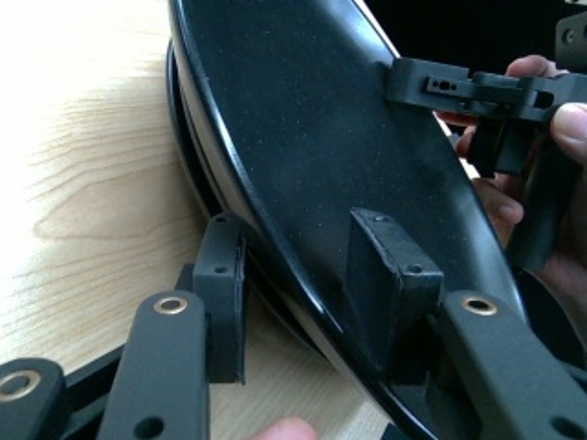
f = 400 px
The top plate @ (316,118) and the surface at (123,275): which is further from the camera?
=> top plate @ (316,118)
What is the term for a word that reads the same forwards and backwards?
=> Such a word is called a palindrome.
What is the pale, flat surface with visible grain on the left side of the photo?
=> A wooden surface
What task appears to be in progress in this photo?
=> Dishware is being handled with grippers above a table.
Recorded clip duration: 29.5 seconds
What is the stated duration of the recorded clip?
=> 29.5 seconds
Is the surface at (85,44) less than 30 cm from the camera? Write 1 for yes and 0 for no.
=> 1
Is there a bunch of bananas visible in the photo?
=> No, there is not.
